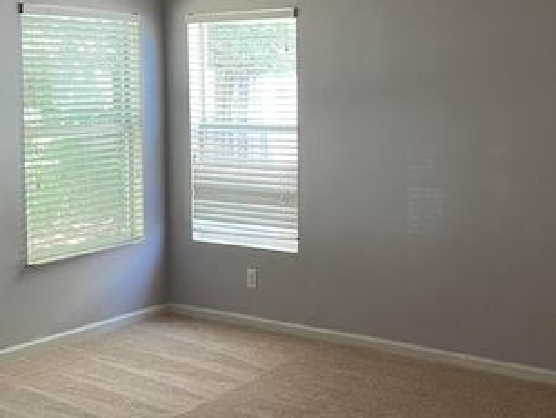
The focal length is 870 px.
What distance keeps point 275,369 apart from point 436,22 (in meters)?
2.08

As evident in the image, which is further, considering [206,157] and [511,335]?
[206,157]

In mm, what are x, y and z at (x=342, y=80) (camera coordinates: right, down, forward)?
(376, -748, 5011)

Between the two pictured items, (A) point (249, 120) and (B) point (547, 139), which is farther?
(A) point (249, 120)

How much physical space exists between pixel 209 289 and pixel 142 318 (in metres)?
0.47

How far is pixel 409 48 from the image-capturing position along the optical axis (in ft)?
15.4

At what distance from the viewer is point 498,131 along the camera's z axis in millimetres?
4427

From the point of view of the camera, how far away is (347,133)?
5.03 m

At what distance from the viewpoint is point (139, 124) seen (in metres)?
5.70

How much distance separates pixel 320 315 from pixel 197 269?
1021 mm

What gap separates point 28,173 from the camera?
5.07m

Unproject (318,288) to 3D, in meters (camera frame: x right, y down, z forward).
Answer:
(0.25, 0.48, 5.30)

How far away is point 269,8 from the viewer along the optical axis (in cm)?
526

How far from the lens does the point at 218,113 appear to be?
5.64 meters

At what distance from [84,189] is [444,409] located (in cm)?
257

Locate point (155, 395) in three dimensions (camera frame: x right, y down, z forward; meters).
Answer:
(-0.61, 0.93, 4.49)

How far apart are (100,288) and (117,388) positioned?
1088mm

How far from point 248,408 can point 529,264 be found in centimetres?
160

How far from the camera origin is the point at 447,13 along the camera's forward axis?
14.9 ft

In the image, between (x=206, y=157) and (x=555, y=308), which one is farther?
(x=206, y=157)

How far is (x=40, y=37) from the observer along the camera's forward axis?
5.05 metres
